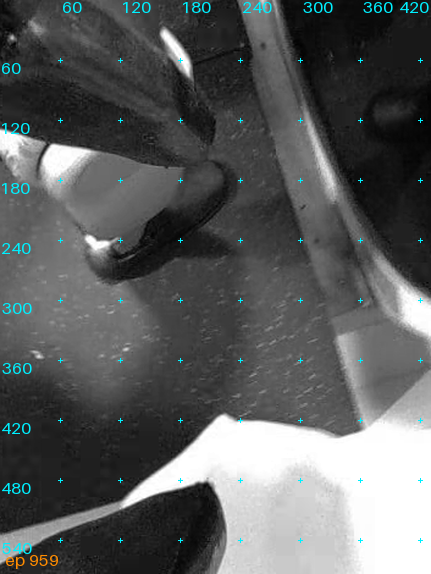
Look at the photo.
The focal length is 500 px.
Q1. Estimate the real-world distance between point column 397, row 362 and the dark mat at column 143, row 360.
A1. I get 35.7 cm.

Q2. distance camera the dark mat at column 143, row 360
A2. Depth: 60.1 cm.

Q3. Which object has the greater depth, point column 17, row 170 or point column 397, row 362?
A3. That's point column 397, row 362.

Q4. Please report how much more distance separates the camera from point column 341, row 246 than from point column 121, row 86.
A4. My estimate is 58.2 cm.

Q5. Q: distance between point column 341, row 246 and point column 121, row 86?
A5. About 60.9 cm, straight-line.

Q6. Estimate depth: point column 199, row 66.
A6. It's 58.7 cm away.

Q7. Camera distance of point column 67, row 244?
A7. Estimated at 61.0 cm.

